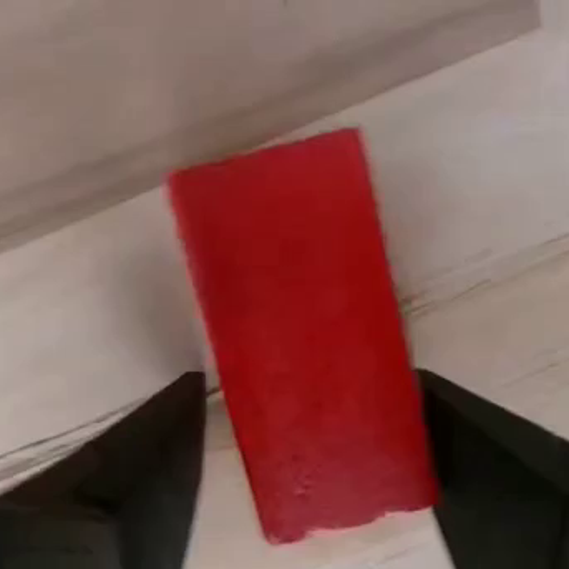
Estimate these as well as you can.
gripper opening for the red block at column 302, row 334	0.029 metres
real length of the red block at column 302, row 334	0.060 metres
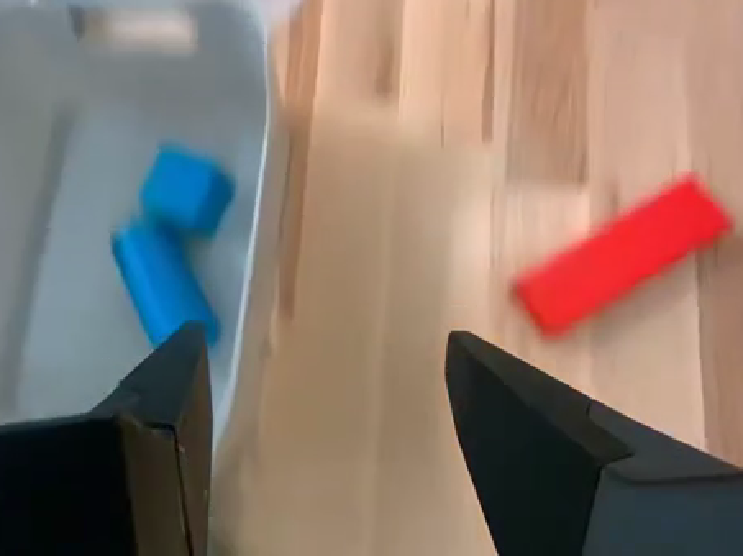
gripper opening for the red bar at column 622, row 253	0.030 metres
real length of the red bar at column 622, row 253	0.092 metres
